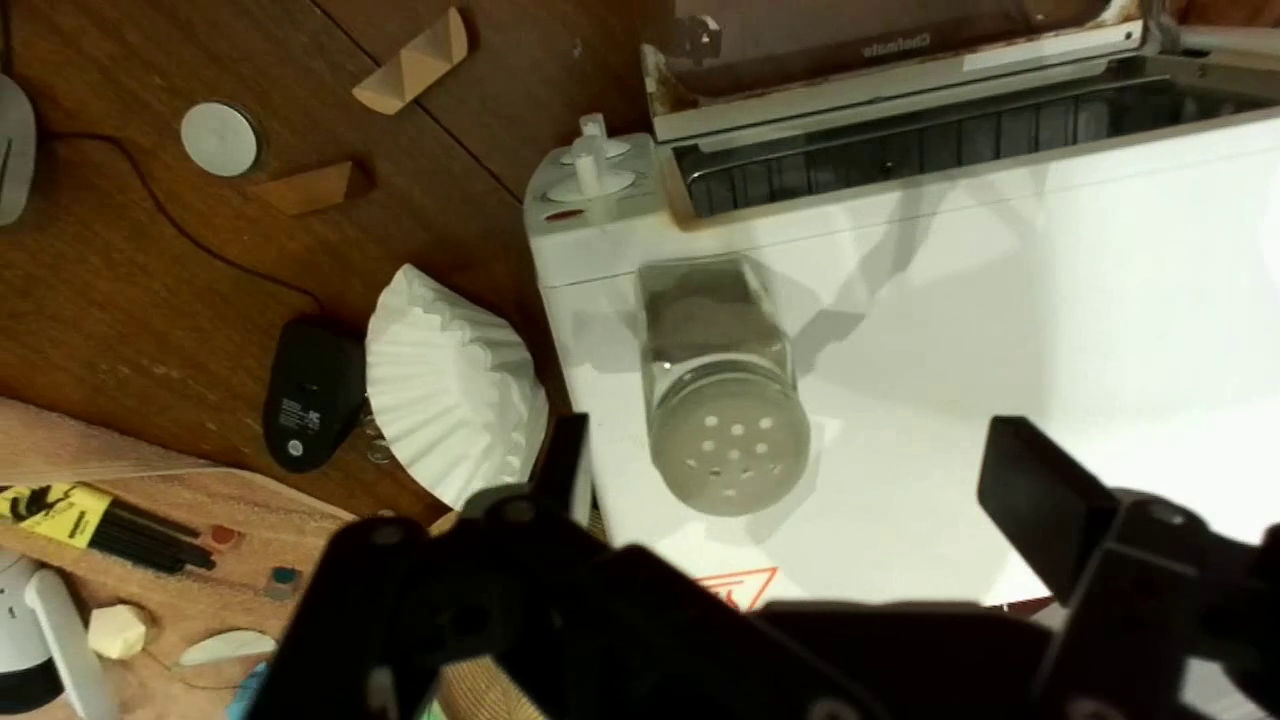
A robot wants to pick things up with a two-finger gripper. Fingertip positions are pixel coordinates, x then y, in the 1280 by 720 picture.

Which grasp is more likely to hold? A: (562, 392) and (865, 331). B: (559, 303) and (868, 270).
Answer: A

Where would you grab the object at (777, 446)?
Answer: [[611, 420], [828, 364]]

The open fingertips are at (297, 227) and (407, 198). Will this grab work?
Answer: No

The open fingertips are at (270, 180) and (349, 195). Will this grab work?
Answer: No

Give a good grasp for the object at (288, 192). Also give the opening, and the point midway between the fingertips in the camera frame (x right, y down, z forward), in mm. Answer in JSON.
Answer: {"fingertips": [[305, 150], [331, 218]], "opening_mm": 42, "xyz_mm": [-199, -108, 446]}

